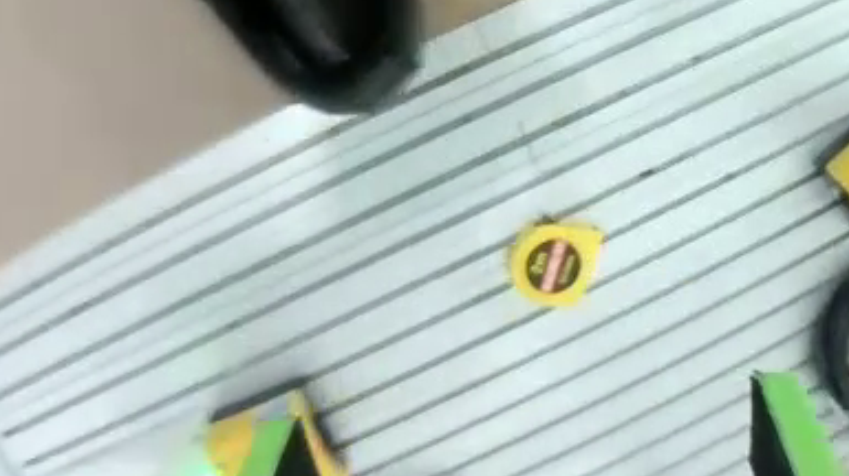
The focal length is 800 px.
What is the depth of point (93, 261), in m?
0.502
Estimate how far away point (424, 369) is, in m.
0.567
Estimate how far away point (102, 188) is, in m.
0.357
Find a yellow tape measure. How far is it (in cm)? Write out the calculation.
Position in the image: (552, 265)
Opposite edges: (507, 248), (594, 272)
Size in pixels = sqrt((594 - 507)^2 + (272 - 248)^2) = 90 px
Physical size ≈ 6.2 cm
Depth = focal length * physical size / size in pixels = 800 * 6.2 / 90 = 55.1 cm
